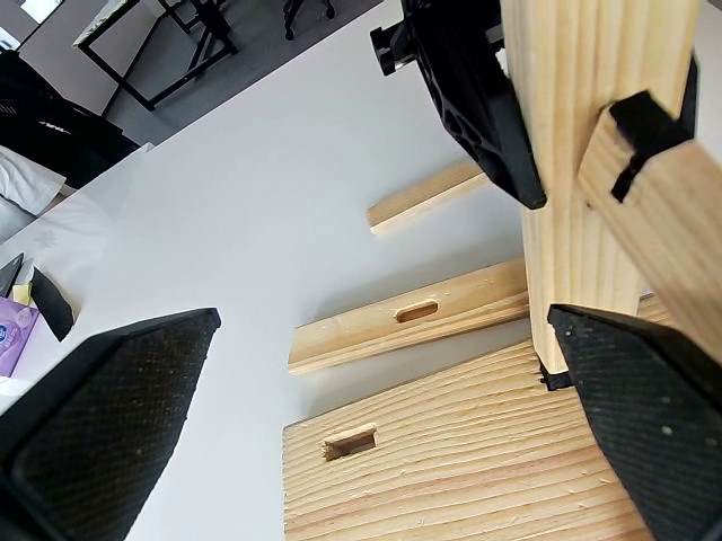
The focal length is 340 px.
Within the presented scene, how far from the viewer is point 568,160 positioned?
9.4 centimetres

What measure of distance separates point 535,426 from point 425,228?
0.173 m

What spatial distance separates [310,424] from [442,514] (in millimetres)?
95

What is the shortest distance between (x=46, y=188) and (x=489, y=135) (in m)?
1.163

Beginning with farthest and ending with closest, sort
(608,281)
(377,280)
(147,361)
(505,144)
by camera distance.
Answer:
(377,280), (608,281), (505,144), (147,361)

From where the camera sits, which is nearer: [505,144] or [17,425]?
[17,425]

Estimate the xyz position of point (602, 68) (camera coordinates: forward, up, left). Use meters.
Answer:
(0.078, 0.052, -0.053)

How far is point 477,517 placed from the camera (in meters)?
0.164

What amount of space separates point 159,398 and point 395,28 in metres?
0.149

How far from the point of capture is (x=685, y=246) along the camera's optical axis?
0.236 feet

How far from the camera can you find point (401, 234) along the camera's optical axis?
297 millimetres

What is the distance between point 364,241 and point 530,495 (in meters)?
0.221

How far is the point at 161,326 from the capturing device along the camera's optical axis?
73 millimetres

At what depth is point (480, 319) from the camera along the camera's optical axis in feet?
0.719

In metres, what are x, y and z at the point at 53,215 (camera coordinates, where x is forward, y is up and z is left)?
(0.739, 0.168, 0.691)

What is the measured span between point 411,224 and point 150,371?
0.254m

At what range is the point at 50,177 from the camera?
867 millimetres

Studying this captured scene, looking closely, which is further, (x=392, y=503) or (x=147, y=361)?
(x=392, y=503)

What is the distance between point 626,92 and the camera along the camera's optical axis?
0.082 m

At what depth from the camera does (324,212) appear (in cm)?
35.0

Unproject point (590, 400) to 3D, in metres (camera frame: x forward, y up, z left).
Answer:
(0.076, -0.024, -0.048)

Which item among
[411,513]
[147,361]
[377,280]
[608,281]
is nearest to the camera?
[147,361]

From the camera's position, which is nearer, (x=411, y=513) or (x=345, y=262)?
(x=411, y=513)
